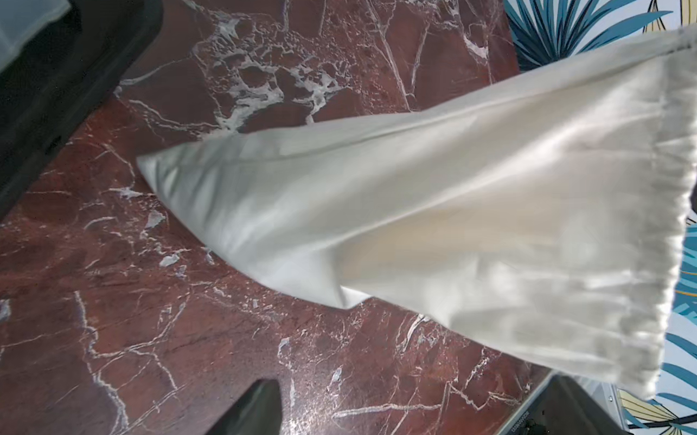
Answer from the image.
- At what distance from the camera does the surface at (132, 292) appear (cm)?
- The picture puts the surface at (132, 292) at a depth of 30.1 cm.
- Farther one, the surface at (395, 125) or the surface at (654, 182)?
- Checking the surface at (395, 125) against the surface at (654, 182), the farther from the camera turns out to be the surface at (395, 125).
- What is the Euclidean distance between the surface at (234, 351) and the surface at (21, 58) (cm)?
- Between the surface at (234, 351) and the surface at (21, 58), the distance is 24.2 cm.
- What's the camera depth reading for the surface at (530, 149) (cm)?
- The z-distance from the camera to the surface at (530, 149) is 11.8 cm.
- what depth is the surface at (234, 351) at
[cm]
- Measured from the camera, the surface at (234, 351) is 33.1 cm away.
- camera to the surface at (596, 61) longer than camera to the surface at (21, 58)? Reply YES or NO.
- NO
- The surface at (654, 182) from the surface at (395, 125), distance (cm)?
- Between the surface at (654, 182) and the surface at (395, 125), the distance is 10.1 cm.
